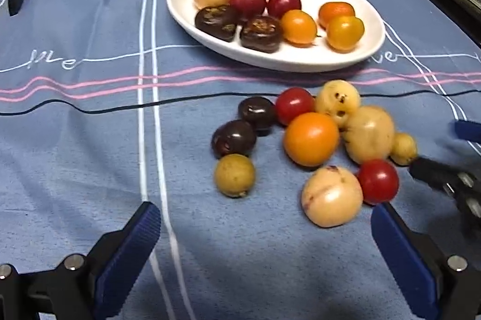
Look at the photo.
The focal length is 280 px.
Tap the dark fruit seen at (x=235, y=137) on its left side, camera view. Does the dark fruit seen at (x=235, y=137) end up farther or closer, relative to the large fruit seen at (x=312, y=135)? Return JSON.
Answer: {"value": "closer"}
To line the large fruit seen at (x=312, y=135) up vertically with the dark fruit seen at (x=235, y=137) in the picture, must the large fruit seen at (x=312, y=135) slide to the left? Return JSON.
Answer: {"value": "yes"}
